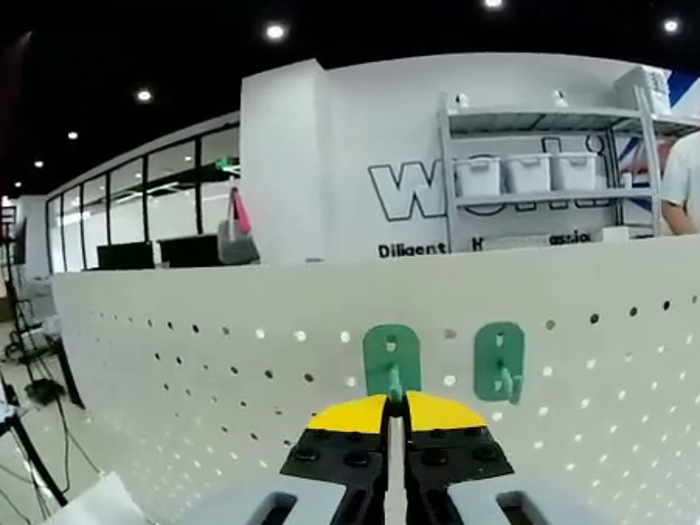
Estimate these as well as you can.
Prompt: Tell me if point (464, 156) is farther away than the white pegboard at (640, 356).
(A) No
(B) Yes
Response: B

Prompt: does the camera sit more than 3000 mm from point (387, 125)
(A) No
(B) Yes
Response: A

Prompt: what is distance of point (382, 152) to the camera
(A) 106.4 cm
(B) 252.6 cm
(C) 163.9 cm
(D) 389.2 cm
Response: B

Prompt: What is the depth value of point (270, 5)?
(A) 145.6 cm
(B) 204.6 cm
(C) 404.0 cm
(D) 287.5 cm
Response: B

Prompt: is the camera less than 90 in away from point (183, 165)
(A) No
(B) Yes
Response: A

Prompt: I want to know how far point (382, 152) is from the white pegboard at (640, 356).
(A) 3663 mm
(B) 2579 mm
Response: B

